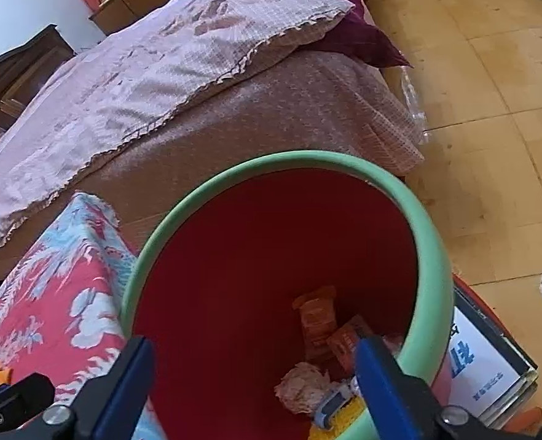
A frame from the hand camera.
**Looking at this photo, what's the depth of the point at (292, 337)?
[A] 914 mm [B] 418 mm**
[B]

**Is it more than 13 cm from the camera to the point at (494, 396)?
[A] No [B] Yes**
[B]

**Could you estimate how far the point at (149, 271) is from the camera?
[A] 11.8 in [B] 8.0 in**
[A]

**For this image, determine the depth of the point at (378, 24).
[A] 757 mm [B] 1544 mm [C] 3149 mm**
[B]

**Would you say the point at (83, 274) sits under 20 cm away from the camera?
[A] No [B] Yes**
[A]

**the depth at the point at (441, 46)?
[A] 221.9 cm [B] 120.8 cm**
[B]

